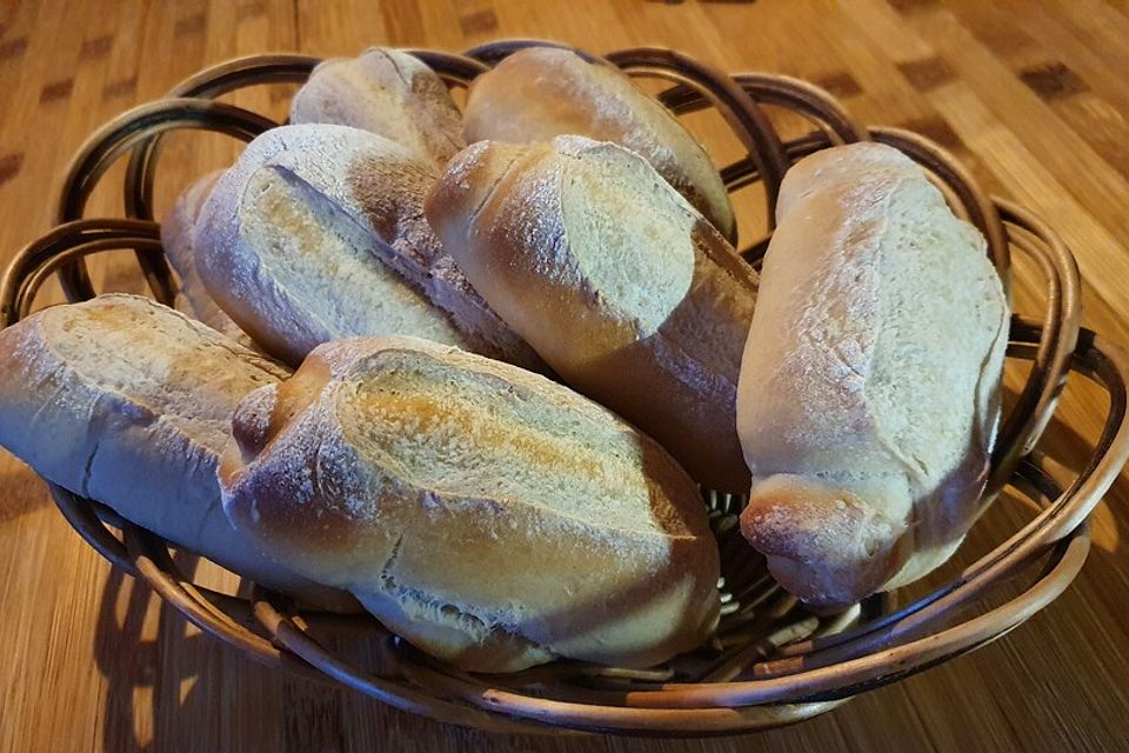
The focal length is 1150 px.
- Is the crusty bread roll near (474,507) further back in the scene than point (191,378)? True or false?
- False
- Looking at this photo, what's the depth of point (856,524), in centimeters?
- Roughly 29.5 cm
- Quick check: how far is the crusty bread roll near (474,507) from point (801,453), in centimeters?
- Roughly 8.8 cm
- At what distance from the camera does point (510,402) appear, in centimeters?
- Roughly 32.8 cm
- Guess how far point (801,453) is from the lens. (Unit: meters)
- Roughly 0.305 m
